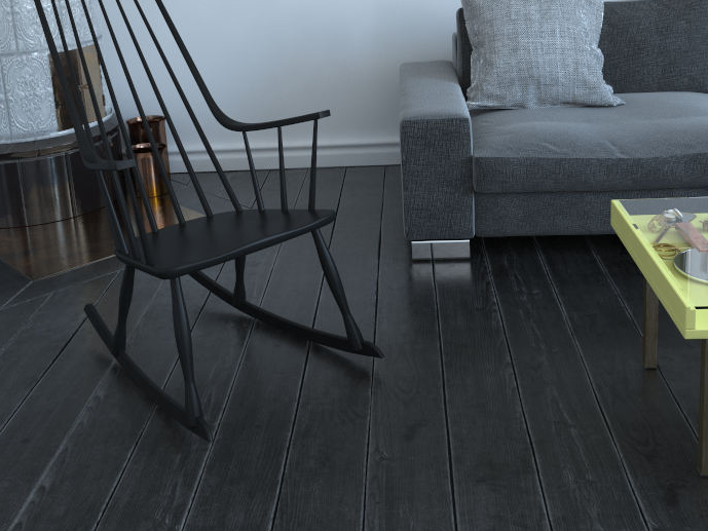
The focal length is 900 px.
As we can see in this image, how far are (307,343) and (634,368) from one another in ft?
2.72

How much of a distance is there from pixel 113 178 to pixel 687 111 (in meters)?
1.98

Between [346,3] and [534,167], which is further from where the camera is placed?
[346,3]

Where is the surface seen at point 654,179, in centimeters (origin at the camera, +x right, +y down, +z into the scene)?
(91, -27, 280)

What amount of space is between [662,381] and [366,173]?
1.94m

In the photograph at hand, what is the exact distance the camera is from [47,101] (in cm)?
340

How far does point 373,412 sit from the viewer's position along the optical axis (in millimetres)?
2179

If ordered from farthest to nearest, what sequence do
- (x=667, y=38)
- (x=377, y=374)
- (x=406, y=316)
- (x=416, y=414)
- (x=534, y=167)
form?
(x=667, y=38) → (x=534, y=167) → (x=406, y=316) → (x=377, y=374) → (x=416, y=414)

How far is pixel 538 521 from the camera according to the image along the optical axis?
181 centimetres

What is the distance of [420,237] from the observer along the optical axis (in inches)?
116

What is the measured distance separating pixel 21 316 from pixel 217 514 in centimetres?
119

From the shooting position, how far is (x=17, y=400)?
2.30 metres

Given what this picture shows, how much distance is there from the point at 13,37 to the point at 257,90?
1.10 m

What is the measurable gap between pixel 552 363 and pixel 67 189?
2079mm

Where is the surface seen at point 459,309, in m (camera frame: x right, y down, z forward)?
(0.30, 0.12, 2.65)

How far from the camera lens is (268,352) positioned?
8.10ft

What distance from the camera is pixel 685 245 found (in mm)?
11004

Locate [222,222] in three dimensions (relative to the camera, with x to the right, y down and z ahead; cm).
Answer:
(-35, -11, 241)

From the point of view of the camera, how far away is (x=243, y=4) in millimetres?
3807

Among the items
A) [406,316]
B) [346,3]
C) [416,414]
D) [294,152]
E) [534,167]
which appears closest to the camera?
[416,414]

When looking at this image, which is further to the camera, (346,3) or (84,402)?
(346,3)

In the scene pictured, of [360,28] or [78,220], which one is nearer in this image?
[78,220]

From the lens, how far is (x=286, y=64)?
390cm
